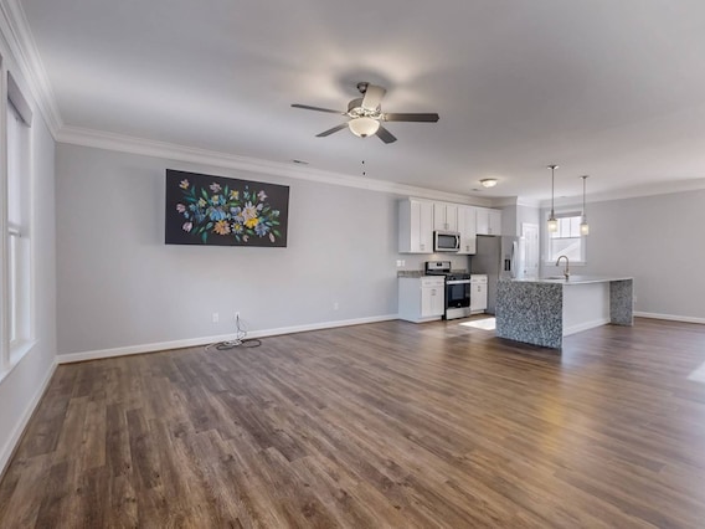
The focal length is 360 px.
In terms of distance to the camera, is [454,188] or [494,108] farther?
[454,188]

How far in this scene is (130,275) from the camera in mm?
4560

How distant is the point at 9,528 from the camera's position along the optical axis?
171 centimetres

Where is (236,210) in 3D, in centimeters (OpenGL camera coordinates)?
(-159, 74, -508)

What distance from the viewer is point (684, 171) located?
556cm

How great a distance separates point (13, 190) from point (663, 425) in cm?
507

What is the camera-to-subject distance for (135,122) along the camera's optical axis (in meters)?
3.95

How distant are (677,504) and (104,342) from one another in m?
5.27

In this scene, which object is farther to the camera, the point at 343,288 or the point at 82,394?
the point at 343,288

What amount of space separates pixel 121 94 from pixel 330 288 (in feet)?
12.6

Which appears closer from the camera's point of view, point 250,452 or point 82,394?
point 250,452

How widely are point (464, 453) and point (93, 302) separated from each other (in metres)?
4.33

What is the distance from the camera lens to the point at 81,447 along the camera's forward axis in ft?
7.89

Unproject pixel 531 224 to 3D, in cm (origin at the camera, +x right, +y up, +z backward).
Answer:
(434, 97, -856)

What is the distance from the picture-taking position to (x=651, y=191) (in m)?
6.82

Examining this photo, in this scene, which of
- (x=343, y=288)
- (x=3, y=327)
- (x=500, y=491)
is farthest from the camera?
(x=343, y=288)

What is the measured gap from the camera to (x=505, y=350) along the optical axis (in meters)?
4.62

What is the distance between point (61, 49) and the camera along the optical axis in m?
2.60

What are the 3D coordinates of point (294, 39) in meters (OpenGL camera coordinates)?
(-0.37, 1.46, -2.37)

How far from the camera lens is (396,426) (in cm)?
260

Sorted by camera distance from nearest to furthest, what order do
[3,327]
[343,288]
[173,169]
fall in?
1. [3,327]
2. [173,169]
3. [343,288]

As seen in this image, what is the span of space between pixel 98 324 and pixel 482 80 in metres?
4.79

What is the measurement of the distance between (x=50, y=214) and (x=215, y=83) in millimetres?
2347
